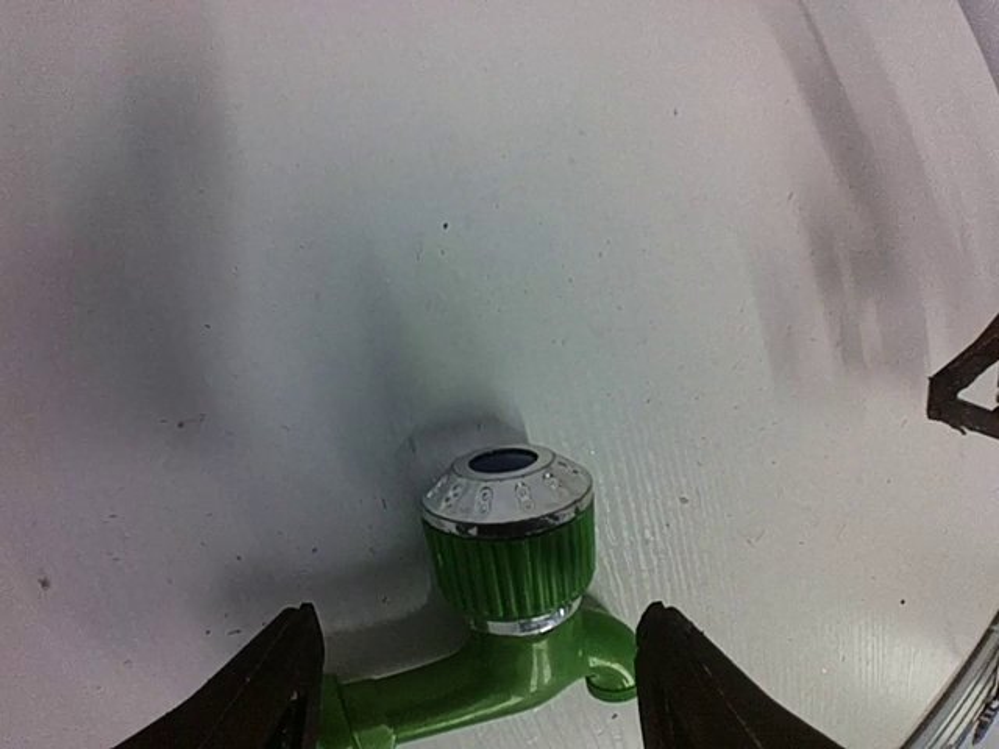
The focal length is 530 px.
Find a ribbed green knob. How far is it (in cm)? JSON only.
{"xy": [508, 518], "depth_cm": 10.7}
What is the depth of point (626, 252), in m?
0.156
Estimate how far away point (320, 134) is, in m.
0.129
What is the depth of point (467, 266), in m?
0.140
